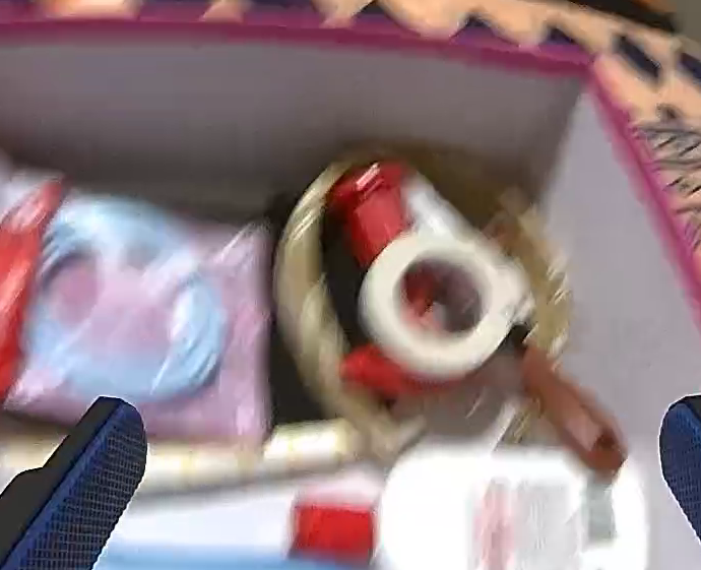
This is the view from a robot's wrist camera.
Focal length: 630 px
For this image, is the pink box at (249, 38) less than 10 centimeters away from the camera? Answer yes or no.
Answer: no
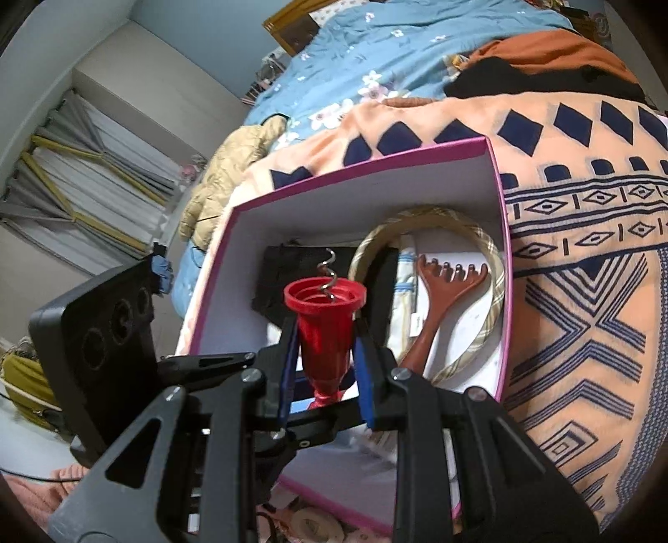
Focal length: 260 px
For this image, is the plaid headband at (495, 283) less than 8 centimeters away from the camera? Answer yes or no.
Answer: no
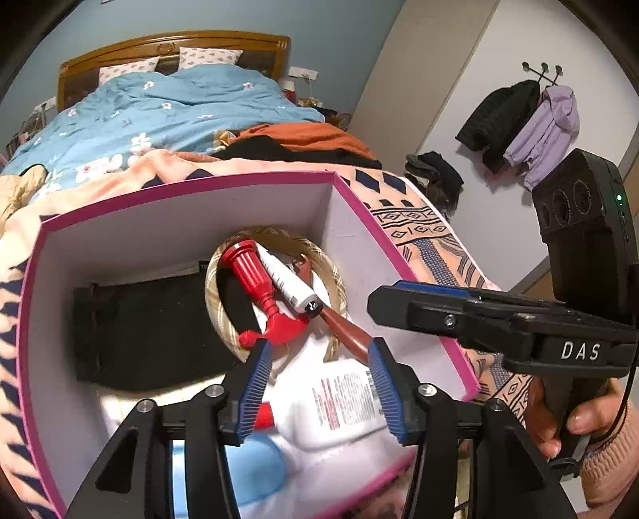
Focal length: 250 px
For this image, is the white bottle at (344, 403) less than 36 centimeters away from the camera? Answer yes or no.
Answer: yes
